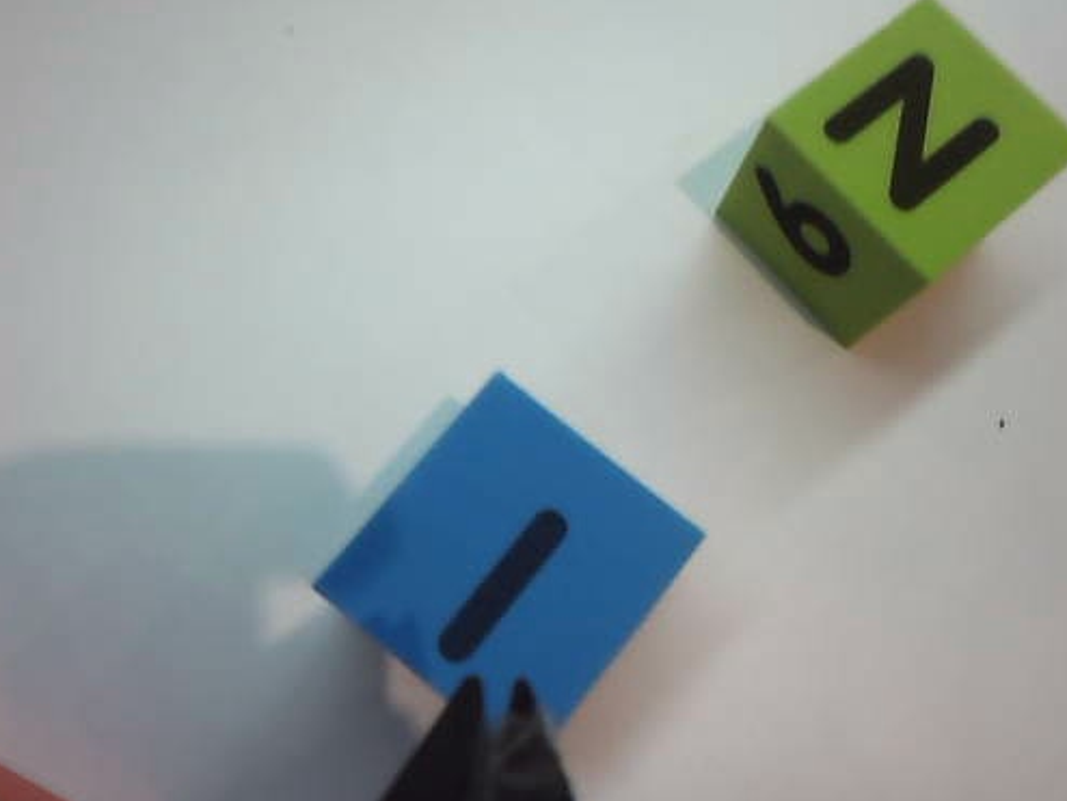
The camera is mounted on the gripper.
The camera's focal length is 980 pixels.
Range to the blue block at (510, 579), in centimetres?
17.2 centimetres.
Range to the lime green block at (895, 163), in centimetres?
20.4 centimetres.
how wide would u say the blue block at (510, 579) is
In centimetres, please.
4.7 centimetres.
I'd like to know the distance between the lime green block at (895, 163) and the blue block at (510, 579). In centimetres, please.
11.5 centimetres.
